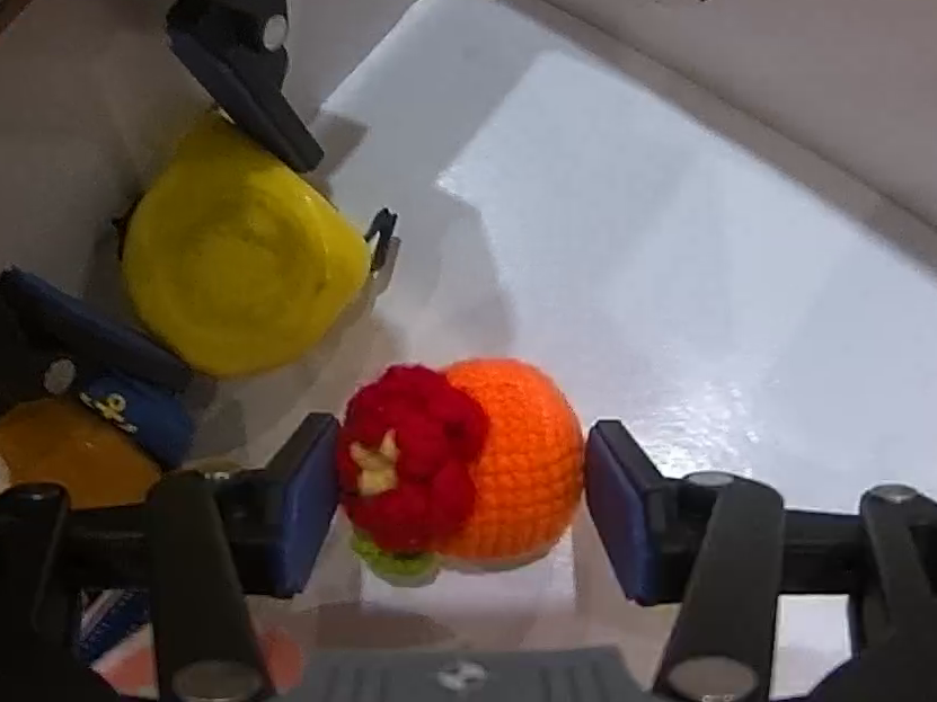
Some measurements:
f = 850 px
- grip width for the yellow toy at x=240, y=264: 52 mm
